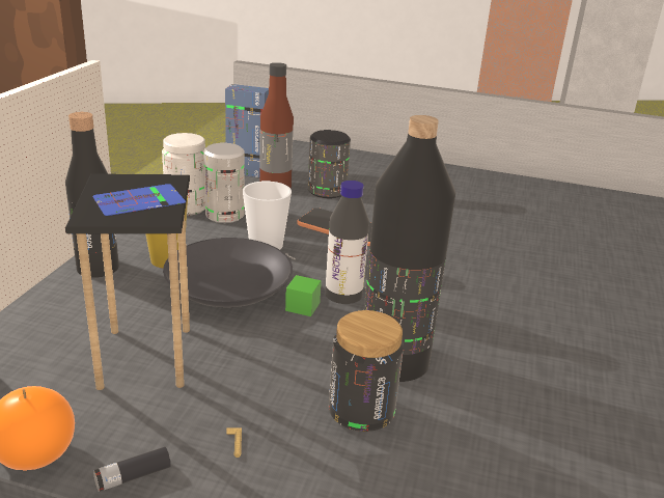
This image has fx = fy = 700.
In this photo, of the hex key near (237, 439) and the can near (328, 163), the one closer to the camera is the hex key.
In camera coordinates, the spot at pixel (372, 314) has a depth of 759 millimeters.
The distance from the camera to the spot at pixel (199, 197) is 1196 millimeters.
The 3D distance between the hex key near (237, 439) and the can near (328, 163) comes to 644 millimeters.
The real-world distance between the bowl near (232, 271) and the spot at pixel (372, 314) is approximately 343 millimeters.
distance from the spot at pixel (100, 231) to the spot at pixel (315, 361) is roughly 313 millimeters
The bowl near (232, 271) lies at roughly 1042 millimeters from the camera.
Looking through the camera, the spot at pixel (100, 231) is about 697 millimeters away.
